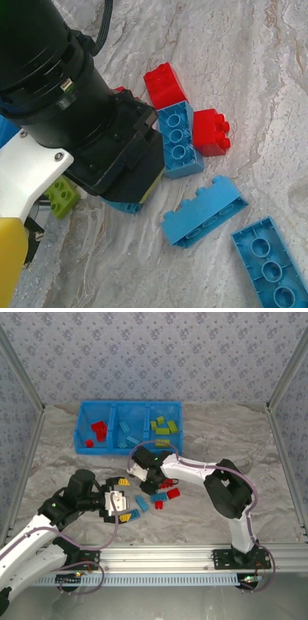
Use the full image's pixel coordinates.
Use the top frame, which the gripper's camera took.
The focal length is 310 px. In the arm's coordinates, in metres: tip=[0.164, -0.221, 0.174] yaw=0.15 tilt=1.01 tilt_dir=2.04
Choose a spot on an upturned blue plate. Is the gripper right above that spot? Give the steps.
Upturned blue plate: at (270, 262)
Going straight down, the gripper lands at: (272, 261)
Gap right in the image ≈ 0.000 m
Gap up in the image ≈ 0.000 m
Image right, in the arm's axes = (cos(yaw), sin(yaw)) = (cos(0.15), sin(0.15)) = (0.989, 0.149)
Image up, in the arm's axes = (-sin(yaw), cos(yaw)) = (-0.149, 0.989)
Move = gap right * image right + gap up * image up = 0.000 * (0.989, 0.149) + 0.000 * (-0.149, 0.989) = (0.000, 0.000) m
New position = tip + move = (0.164, -0.221) + (0.000, 0.000) = (0.164, -0.221) m
Length of the move = sqrt(0.000^2 + 0.000^2) = 0.000 m
Lined up (within 0.02 m)? 0.000 < 0.02, so yes
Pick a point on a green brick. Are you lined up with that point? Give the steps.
Green brick: at (63, 195)
Going straight down, the gripper lands at: (272, 261)
Gap right in the image ≈ -0.201 m
Gap up in the image ≈ 0.068 m
Image right, in the arm's axes = (cos(yaw), sin(yaw)) = (cos(0.15), sin(0.15)) = (0.989, 0.149)
Image up, in the arm's axes = (-sin(yaw), cos(yaw)) = (-0.149, 0.989)
Move = gap right * image right + gap up * image up = -0.201 * (0.989, 0.149) + 0.068 * (-0.149, 0.989) = (-0.209, 0.037) m
New position = tip + move = (0.164, -0.221) + (-0.209, 0.037) = (-0.045, -0.184) m
Length of the move = sqrt((-0.209)^2 + 0.037^2) = 0.212 m
Lined up (within 0.02 m)? 0.212 >= 0.02, so no
